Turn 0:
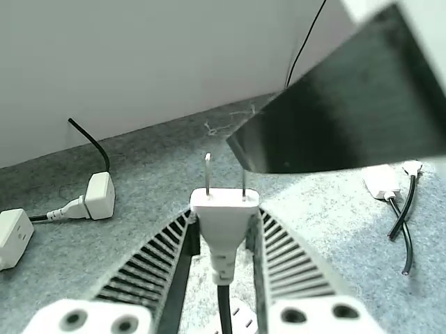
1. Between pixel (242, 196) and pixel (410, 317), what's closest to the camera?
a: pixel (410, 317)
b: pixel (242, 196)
b
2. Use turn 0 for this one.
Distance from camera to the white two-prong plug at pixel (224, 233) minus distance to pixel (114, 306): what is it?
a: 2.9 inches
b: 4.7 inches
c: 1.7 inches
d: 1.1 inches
c
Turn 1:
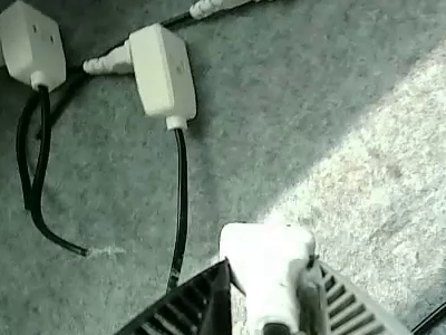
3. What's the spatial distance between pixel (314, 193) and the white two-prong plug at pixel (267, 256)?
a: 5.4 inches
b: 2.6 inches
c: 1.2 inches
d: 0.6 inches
a
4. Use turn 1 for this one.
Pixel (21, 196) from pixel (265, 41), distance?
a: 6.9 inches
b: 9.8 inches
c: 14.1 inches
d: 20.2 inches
a
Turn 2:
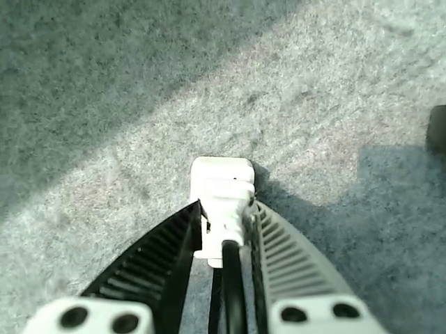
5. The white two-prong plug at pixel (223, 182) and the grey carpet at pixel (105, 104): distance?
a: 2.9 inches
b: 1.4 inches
a
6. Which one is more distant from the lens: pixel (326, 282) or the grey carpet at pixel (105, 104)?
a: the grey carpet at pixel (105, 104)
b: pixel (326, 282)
a
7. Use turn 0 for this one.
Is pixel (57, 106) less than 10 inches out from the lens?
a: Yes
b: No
b
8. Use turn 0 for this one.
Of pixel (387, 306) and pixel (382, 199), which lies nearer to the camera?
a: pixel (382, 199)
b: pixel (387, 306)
b
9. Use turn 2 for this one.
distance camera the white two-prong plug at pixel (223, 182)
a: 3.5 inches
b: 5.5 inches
b
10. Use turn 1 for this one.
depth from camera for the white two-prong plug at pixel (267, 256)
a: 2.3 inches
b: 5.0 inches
b
